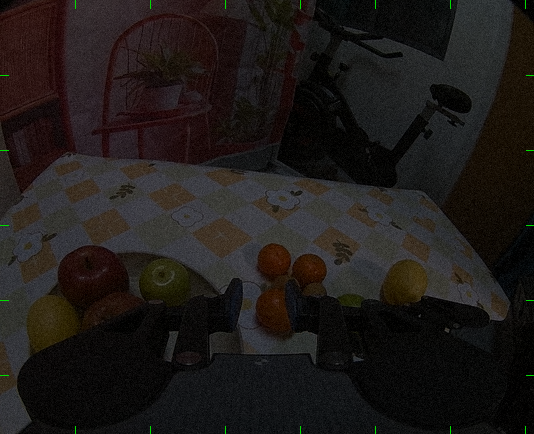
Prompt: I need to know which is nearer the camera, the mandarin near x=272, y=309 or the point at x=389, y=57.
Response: the mandarin near x=272, y=309

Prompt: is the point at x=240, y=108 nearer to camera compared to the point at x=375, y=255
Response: no

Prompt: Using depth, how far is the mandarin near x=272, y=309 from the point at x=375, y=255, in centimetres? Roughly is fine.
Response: 20 cm

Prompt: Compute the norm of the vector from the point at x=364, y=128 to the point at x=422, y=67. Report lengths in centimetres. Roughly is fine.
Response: 54 cm

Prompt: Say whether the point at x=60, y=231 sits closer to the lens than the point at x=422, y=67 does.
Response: yes

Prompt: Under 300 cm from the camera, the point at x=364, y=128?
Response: yes

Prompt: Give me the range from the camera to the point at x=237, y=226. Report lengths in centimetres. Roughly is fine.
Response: 33 cm

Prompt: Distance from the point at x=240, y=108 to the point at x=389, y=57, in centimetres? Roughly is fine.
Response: 87 cm

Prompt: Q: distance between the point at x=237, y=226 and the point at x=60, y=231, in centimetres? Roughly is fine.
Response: 25 cm

